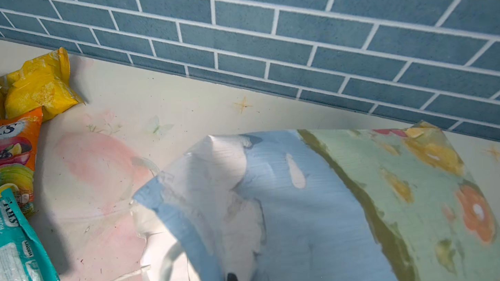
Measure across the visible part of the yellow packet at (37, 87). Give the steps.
Actual span ≈ 10.5 cm
Edge pixels: (27, 60), (50, 118)
Span in pixels = √((50 − 27)² + (118 − 60)²) = 62 px
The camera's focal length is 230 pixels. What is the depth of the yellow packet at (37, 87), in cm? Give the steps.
Distance = focal length × actual span ÷ span in pixels = 230 × 10.5 ÷ 62 = 39.0 cm
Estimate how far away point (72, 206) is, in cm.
32.3
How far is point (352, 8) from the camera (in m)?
0.290
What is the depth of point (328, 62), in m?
0.355
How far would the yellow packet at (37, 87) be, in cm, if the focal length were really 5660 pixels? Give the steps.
Distance = focal length × actual span ÷ span in pixels = 5660 × 10.5 ÷ 62 = 958.5 cm
